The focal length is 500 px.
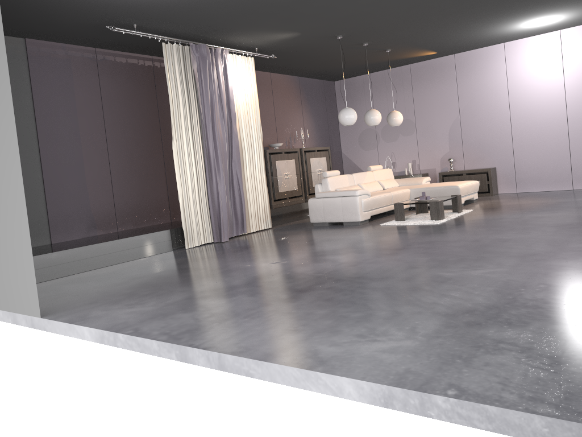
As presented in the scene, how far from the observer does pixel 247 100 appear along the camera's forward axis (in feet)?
26.7

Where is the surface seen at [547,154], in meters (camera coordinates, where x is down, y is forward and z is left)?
(-0.76, 9.73, -4.95)

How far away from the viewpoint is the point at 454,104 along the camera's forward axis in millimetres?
10704

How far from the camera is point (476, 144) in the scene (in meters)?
10.5

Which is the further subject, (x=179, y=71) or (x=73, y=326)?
(x=179, y=71)

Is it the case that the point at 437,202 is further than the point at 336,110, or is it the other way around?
the point at 336,110

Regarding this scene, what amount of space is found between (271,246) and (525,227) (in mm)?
3010

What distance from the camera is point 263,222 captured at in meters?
8.26

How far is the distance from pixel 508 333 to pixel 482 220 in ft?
14.6

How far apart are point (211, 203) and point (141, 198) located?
4.30 feet

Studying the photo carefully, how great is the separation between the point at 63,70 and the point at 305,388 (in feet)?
20.2

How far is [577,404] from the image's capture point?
1.77m

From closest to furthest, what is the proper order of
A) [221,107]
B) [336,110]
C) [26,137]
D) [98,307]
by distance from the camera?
[98,307]
[26,137]
[221,107]
[336,110]

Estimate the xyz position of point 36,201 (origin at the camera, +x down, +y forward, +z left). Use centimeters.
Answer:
(11, 655, 332)

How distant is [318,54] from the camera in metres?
9.27

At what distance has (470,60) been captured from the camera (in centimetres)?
1043

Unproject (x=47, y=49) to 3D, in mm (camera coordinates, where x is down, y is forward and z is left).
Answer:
(-1937, 6762, 3272)

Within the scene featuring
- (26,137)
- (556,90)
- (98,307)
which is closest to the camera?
(98,307)

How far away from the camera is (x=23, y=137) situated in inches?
255

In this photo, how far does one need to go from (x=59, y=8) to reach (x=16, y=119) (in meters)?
1.65

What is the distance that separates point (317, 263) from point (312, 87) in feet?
24.5

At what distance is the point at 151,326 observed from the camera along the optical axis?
131 inches

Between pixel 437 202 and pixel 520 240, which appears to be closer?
pixel 520 240
